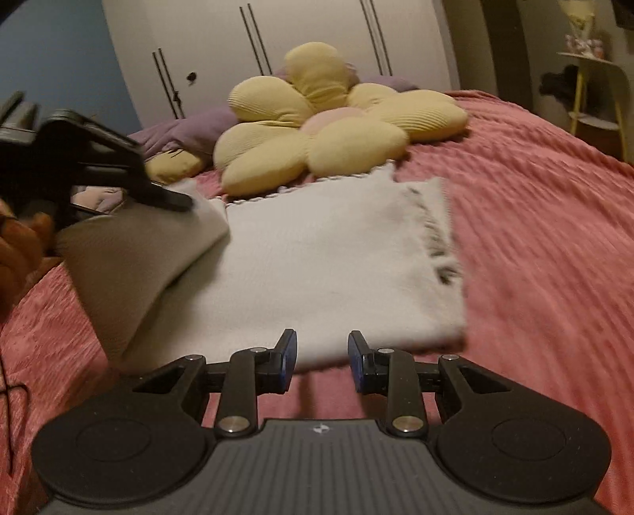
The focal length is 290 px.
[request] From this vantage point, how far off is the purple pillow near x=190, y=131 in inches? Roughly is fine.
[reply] Depth: 28 inches.
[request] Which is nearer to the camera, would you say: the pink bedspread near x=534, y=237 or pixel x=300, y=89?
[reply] Pretty sure it's the pink bedspread near x=534, y=237.
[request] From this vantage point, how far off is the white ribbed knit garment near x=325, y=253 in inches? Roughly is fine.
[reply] Around 10 inches.
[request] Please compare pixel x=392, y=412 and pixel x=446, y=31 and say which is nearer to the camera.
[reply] pixel x=392, y=412
